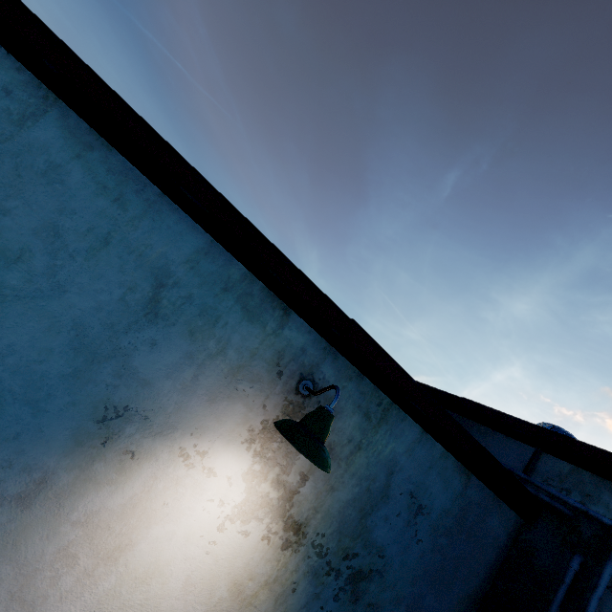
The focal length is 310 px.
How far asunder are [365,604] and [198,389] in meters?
2.45

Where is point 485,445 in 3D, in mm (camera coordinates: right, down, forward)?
(2460, 1909, 4199)

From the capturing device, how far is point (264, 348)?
2367 millimetres

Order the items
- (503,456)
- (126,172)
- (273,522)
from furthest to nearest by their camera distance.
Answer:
(503,456)
(273,522)
(126,172)

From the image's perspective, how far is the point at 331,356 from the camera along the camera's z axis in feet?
8.37

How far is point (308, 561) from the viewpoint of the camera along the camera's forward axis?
2.51m

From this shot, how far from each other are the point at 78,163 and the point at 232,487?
2.48 metres

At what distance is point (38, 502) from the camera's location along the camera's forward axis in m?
1.92

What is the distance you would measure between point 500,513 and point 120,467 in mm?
3638

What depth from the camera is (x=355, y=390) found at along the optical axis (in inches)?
103

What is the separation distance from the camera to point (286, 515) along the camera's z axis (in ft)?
8.01

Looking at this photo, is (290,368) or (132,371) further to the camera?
(290,368)

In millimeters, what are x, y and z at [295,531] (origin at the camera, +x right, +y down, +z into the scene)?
(-89, 1815, 2467)

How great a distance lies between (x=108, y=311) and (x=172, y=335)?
43 centimetres

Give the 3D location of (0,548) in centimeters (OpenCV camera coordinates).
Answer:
(-186, 147, 186)

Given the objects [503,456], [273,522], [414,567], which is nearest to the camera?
[273,522]

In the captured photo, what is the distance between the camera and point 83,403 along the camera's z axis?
6.52ft

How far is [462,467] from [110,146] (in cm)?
400

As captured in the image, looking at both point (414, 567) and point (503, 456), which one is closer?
point (414, 567)

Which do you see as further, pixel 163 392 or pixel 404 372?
pixel 404 372

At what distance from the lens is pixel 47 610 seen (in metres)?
1.94

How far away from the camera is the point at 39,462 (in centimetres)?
192

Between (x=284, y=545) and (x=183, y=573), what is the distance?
751mm
